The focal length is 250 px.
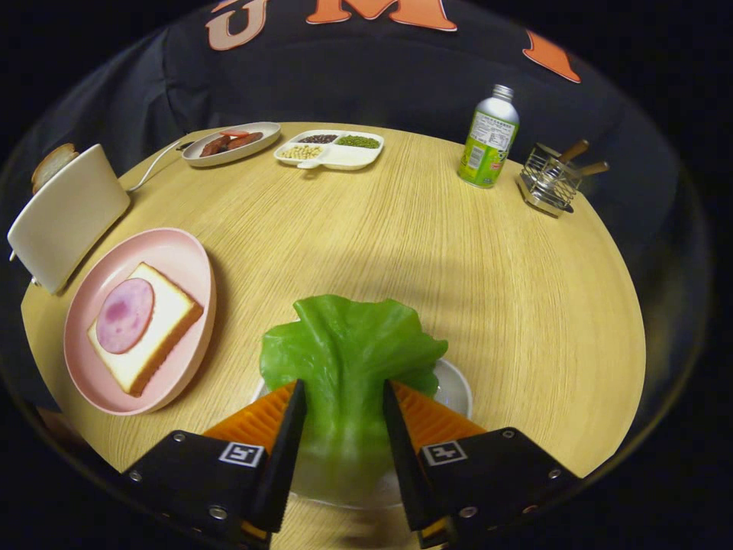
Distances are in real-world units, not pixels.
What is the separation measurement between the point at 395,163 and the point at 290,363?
34.0cm

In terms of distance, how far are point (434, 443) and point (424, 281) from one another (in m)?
0.158

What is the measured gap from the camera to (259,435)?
76mm

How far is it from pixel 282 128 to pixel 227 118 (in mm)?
442

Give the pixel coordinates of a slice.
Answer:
(52, 165)

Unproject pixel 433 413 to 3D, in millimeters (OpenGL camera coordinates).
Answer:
(33, -75, -99)

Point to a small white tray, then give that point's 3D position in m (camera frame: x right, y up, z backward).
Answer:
(456,389), at (0.063, -0.088, -0.145)

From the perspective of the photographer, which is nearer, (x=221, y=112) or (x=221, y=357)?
(x=221, y=357)

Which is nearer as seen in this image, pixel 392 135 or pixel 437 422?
pixel 437 422

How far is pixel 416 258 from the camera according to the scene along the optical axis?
23.1 cm

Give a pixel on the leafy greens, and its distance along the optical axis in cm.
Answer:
(347, 359), 13.7 cm

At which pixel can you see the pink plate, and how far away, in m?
[185, 260], 0.196 m

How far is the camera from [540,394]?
152mm

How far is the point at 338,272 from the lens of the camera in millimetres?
216

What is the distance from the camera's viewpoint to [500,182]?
33.5 cm

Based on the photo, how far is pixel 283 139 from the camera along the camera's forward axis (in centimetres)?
40.6

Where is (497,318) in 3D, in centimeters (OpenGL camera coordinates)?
(11.6, -4.2, -19.7)

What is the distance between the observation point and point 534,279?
0.228 m

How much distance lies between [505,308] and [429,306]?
0.077 m

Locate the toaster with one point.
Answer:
[67, 214]

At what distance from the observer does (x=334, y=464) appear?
9.6cm

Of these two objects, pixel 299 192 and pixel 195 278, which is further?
pixel 299 192
